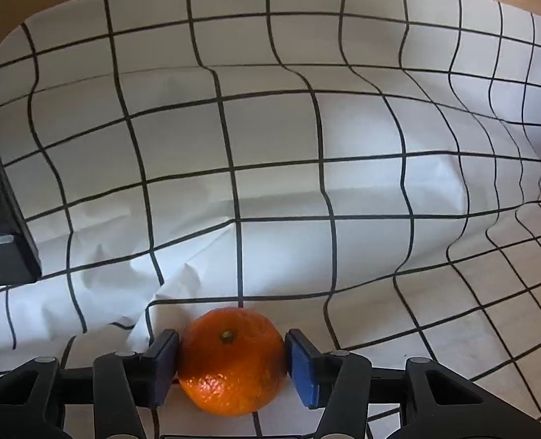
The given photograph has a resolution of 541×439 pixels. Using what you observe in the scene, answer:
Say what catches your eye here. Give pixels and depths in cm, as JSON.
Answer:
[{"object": "small mandarin", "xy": [231, 362], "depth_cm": 11.8}]

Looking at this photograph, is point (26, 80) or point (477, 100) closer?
point (26, 80)

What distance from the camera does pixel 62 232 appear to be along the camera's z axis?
0.17 m

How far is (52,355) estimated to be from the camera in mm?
134

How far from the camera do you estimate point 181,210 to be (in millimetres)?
182

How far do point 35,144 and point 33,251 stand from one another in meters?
0.09

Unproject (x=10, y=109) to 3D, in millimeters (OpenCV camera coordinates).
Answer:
(-131, -60, 148)

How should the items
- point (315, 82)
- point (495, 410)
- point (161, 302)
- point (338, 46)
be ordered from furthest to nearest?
1. point (338, 46)
2. point (315, 82)
3. point (161, 302)
4. point (495, 410)

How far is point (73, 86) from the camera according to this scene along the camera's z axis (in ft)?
0.53

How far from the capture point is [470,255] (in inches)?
8.65

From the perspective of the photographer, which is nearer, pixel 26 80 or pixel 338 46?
pixel 26 80

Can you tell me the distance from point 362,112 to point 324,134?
25 mm

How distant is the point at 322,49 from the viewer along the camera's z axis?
0.21 meters

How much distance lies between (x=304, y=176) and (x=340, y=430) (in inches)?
5.66

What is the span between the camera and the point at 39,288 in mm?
163

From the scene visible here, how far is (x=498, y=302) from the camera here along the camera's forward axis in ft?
0.62

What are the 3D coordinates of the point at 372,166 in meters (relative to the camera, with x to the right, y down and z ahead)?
(0.055, -0.029, 0.192)

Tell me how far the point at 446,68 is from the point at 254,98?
0.16m
